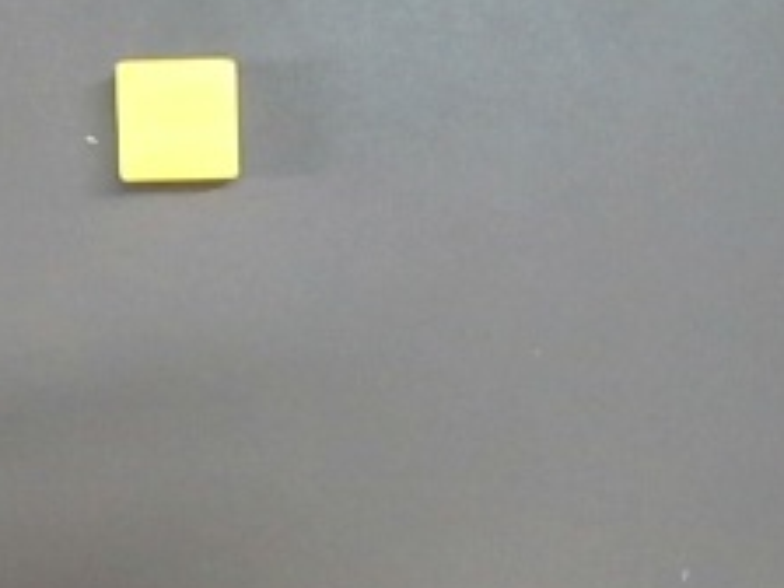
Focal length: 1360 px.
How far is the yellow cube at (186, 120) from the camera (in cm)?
56.9
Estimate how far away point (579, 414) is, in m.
0.619
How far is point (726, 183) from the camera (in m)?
0.598
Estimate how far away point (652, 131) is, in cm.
59.5
